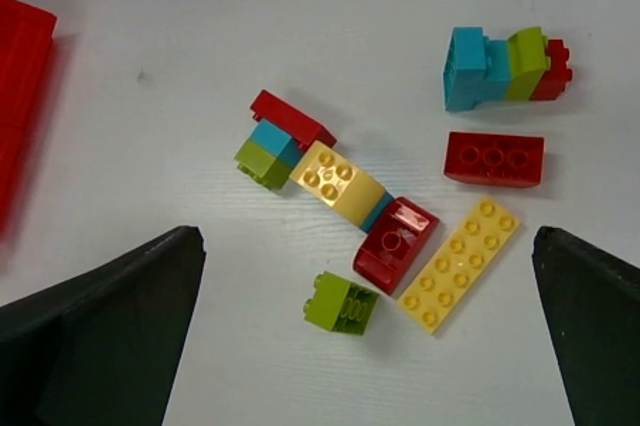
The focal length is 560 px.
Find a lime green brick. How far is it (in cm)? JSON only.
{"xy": [343, 304], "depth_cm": 33.4}
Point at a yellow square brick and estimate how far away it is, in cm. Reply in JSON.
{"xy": [487, 227], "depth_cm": 36.8}
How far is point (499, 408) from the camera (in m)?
0.339
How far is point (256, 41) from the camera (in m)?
0.486
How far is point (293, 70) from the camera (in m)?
0.465
